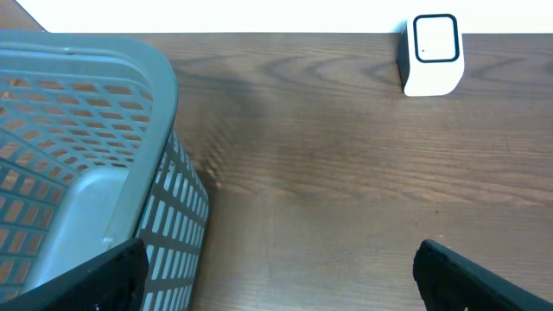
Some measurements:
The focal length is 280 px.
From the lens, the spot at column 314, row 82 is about 21.2 in away.
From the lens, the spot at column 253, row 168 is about 18.8 in away.
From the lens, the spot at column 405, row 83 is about 19.5 in away.
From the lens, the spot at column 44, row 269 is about 16.1 in away.
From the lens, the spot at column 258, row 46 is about 22.9 in away.
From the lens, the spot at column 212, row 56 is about 22.8 in away.
